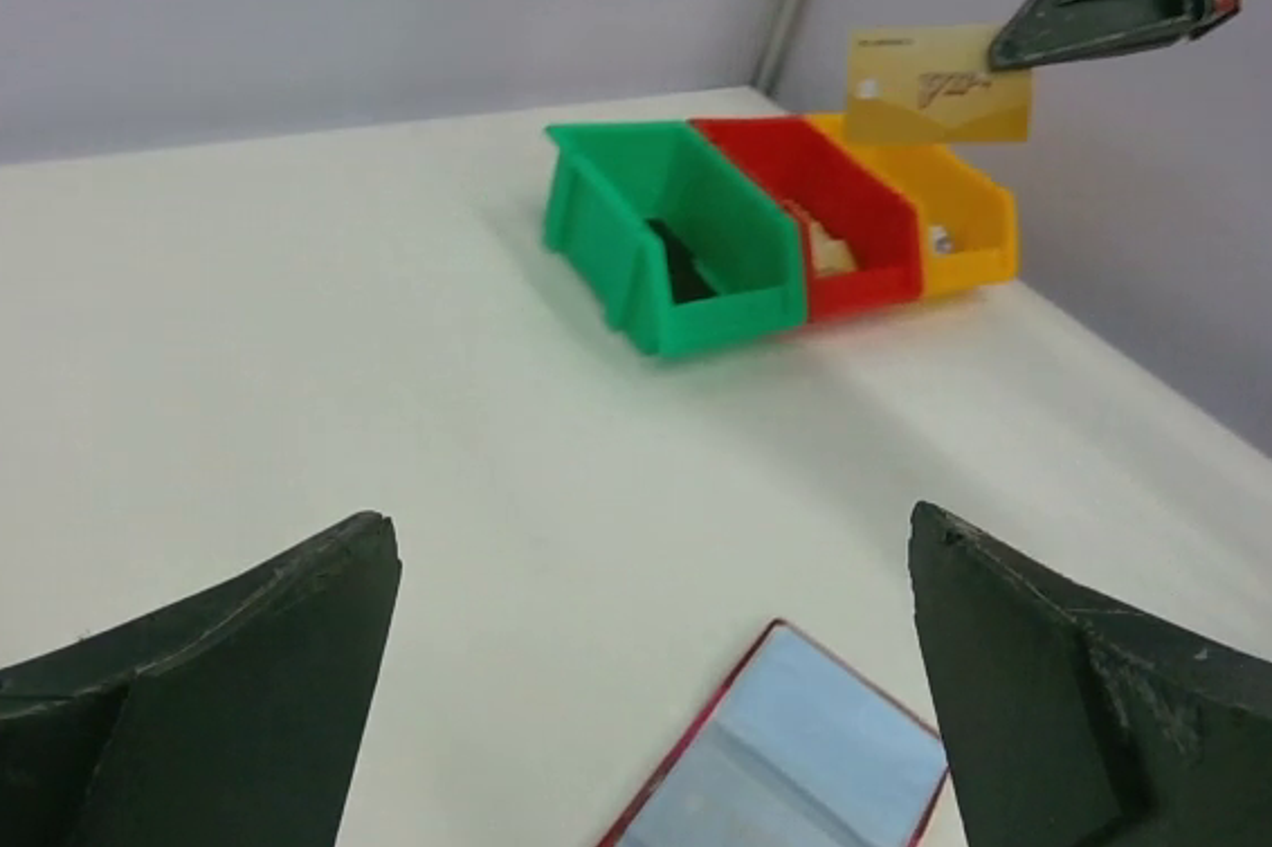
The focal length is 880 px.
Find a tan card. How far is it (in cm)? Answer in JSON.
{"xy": [940, 84], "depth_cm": 40.7}
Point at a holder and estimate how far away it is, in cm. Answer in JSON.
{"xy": [778, 798], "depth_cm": 36.3}
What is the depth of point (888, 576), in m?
0.482
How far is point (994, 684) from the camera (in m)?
0.110
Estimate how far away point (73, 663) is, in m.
0.083
